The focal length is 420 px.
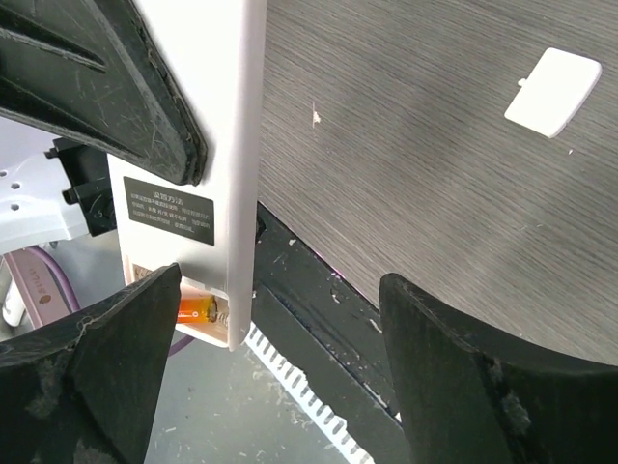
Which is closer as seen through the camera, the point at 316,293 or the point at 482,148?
the point at 482,148

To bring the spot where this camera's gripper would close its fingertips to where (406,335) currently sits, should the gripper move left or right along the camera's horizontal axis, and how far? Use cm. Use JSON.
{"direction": "right", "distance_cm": 3.9}

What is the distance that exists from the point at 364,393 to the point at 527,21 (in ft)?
0.99

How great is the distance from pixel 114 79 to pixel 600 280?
29.0cm

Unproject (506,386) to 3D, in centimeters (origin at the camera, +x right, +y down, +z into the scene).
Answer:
(3.1, 2.4, 6.7)

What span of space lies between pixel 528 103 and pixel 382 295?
0.21m

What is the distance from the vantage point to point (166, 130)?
11.1 cm

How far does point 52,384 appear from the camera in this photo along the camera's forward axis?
67mm

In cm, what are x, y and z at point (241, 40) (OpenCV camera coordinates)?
(-1.7, -4.8, 10.3)

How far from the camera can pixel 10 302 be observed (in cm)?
70.3

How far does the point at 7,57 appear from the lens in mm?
117

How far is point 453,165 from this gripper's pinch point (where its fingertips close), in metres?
0.21

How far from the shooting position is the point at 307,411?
390mm

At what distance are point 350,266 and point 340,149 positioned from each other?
0.10 meters

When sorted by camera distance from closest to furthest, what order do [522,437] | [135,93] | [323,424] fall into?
1. [522,437]
2. [135,93]
3. [323,424]

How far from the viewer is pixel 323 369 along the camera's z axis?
0.38 meters

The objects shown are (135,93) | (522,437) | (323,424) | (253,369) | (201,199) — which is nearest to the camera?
(522,437)

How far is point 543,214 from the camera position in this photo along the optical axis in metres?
0.28

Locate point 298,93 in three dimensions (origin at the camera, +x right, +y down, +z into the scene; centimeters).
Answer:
(-1.0, -12.8, 38.6)

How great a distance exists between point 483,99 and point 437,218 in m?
0.09

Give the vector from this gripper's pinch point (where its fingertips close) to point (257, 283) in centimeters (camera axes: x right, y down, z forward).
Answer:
(-4.1, 3.4, 26.7)

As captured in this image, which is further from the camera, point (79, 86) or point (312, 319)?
point (312, 319)

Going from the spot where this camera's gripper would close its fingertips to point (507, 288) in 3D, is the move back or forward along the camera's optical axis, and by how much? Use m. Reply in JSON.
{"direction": "forward", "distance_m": 0.147}

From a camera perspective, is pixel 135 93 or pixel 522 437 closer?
pixel 522 437

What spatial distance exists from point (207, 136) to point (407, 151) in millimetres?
242

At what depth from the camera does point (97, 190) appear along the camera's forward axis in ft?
1.05

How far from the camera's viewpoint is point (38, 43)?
0.351 feet
